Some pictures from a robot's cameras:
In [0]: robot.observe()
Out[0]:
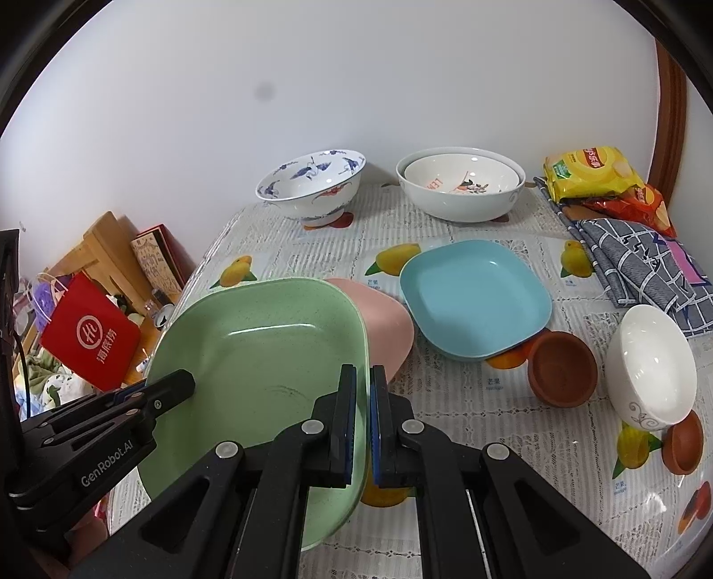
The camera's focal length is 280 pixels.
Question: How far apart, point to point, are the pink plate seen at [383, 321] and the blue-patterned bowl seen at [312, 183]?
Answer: About 13.6 inches.

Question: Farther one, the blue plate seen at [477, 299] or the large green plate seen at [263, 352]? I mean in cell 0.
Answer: The blue plate.

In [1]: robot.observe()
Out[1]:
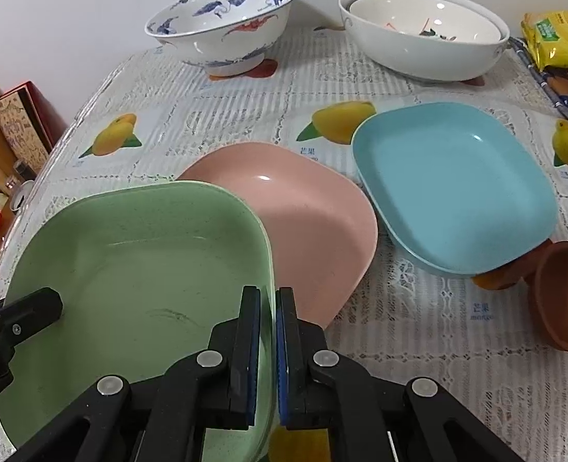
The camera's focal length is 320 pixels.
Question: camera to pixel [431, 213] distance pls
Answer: About 8.0 inches.

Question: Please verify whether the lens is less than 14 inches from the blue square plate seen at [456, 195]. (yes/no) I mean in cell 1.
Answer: Yes.

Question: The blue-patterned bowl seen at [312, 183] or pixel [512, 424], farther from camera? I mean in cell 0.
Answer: The blue-patterned bowl seen at [312, 183].

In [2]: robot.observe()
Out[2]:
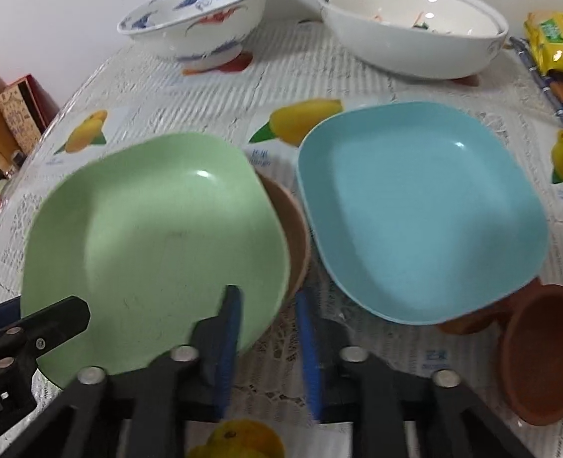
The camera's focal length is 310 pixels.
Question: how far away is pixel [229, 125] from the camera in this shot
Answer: About 9.3 inches.

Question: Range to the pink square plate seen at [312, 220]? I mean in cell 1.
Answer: About 8.0 inches.

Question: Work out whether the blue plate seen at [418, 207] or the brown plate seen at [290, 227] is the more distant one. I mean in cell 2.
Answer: The blue plate.

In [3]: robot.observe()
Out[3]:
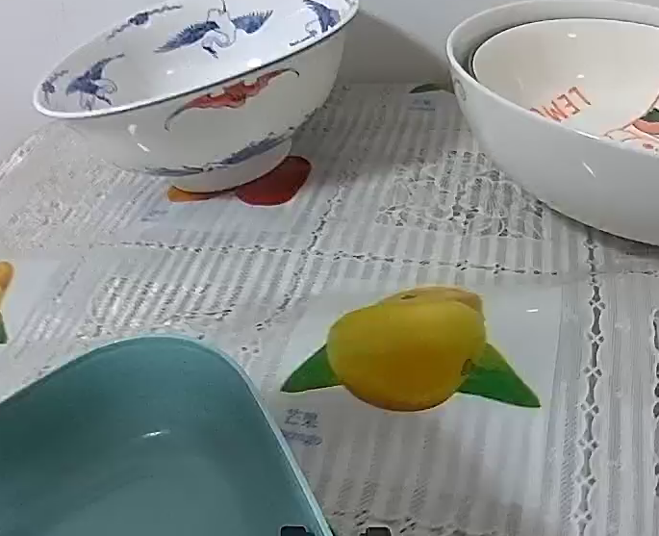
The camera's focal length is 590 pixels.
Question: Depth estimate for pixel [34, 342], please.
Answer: About 10.3 inches.

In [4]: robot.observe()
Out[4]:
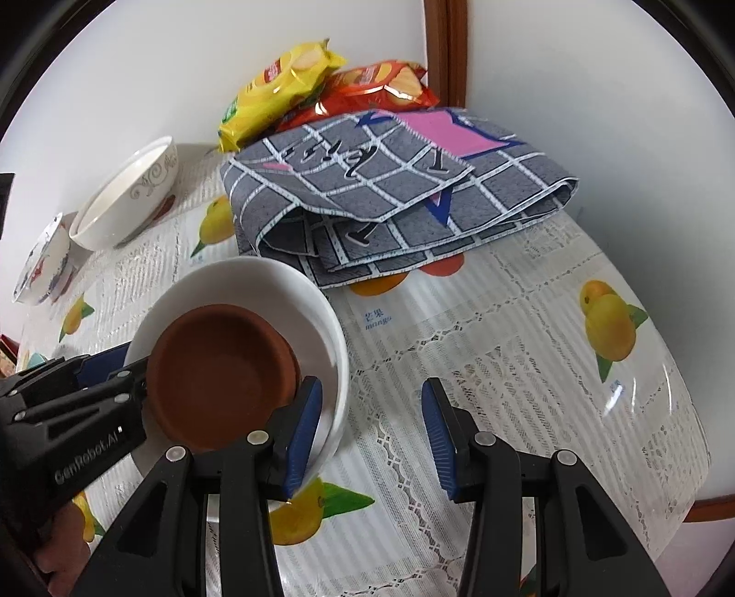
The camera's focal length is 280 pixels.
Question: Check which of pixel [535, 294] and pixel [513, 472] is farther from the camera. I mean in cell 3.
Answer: Pixel [535, 294].

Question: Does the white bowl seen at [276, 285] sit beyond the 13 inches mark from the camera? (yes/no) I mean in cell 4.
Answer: No.

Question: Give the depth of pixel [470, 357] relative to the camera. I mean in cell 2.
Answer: About 5.2 inches.

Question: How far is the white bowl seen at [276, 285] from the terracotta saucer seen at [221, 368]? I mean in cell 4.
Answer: About 1.9 inches.

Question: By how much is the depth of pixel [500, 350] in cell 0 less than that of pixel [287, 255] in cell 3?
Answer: 2.6 inches.

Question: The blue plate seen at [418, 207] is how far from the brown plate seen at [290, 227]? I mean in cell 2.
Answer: About 3.3 inches.

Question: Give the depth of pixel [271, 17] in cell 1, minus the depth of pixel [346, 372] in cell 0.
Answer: 5.9 inches.

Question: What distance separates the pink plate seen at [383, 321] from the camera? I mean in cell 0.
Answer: About 9.8 inches.

